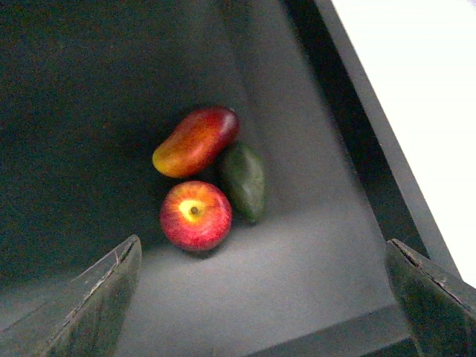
Seen from the camera, the red apple at column 195, row 212 lies at a depth of 29 centimeters.
The real width of the red apple at column 195, row 212 is roughly 7 centimeters.
